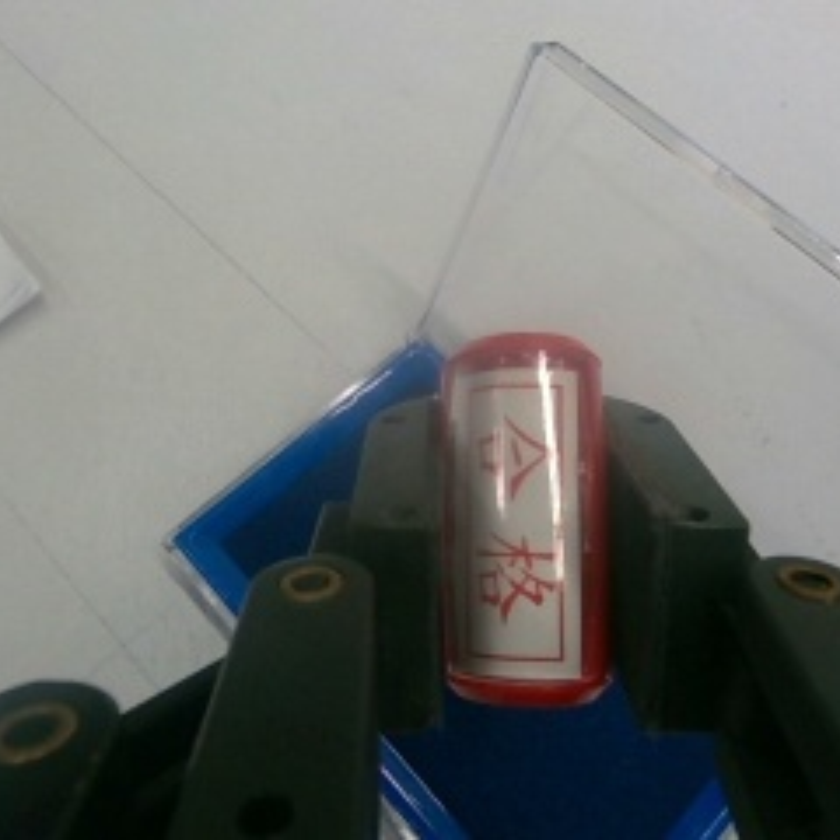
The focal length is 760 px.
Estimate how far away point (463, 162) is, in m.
0.252
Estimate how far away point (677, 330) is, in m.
0.229
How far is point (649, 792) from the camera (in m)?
0.167
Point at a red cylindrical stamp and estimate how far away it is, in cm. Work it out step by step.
Location: (523, 379)
Endpoints: (522, 334), (527, 704)
Size in pixels = √((527 - 522)² + (704 - 334)²) = 370 px
Actual size ≈ 4.3 cm
Distance from the camera = focal length · actual size / size in pixels = 760 · 4.3 / 370 = 8.8 cm
